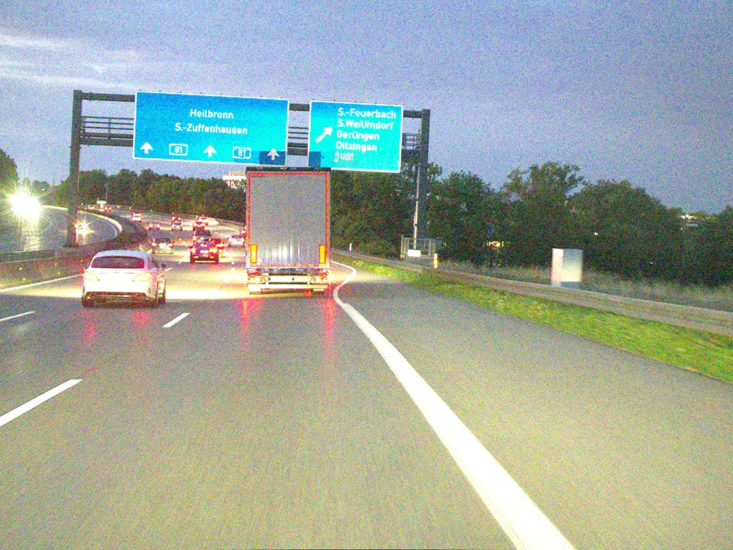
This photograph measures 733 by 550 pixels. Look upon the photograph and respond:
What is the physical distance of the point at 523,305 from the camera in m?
37.1

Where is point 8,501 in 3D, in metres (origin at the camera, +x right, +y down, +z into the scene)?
(-2.19, 1.38, 9.62)

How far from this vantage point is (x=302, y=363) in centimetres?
2095

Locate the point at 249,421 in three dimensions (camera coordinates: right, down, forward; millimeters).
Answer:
(-1038, 1295, 13981)

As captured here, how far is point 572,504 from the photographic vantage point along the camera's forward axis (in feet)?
31.1

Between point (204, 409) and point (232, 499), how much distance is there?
17.4ft

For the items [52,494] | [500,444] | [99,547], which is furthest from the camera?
[500,444]

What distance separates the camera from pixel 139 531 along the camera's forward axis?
852cm

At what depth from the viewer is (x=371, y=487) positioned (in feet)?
33.5

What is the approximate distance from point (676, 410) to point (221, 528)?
751 centimetres

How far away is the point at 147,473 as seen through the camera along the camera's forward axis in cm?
1086

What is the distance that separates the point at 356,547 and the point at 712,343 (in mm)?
14375

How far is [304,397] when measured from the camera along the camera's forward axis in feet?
53.1

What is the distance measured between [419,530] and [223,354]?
14.4m

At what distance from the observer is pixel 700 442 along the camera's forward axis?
12740 millimetres

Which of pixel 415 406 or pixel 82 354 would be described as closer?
pixel 415 406

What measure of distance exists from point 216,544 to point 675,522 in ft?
8.70

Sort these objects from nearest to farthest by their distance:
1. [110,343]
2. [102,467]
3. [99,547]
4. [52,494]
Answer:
[99,547] → [52,494] → [102,467] → [110,343]

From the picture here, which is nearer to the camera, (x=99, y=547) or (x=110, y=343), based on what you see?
(x=99, y=547)

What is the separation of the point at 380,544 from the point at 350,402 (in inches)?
293

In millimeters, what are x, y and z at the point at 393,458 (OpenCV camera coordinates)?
(199, 1337, 11565)

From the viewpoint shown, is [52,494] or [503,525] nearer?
[503,525]

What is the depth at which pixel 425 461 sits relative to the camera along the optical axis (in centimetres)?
1147
